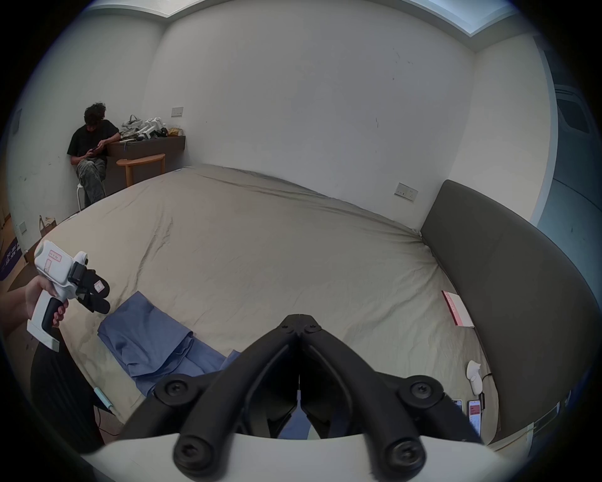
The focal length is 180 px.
I want to know how far the point at (384, 301) is from the camera. I need it in millimeters.
Answer:
526 millimetres
In this image, which is closer: the point at (250, 143) or the point at (266, 356)?
Answer:
The point at (266, 356)
the depth at the point at (361, 185) (millimeters)?
Answer:
1214 millimetres
